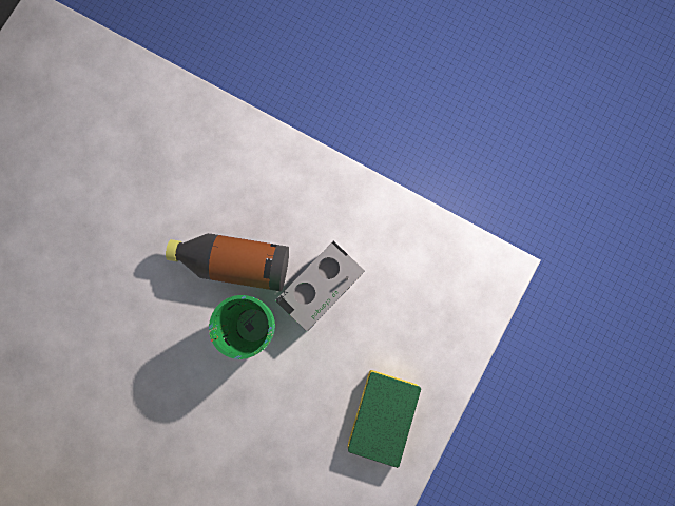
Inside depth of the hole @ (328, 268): 2.1 cm
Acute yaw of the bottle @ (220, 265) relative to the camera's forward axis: 80°
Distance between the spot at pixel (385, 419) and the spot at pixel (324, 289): 19.5 cm
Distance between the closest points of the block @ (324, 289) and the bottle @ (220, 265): 0.5 cm
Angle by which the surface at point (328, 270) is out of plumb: 90°
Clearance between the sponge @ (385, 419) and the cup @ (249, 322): 14.4 cm
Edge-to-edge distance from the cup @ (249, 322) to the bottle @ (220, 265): 1.8 cm
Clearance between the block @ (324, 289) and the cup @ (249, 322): 1.3 cm
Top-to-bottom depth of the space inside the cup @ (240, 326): 9.5 cm
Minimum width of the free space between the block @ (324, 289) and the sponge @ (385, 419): 10.3 cm
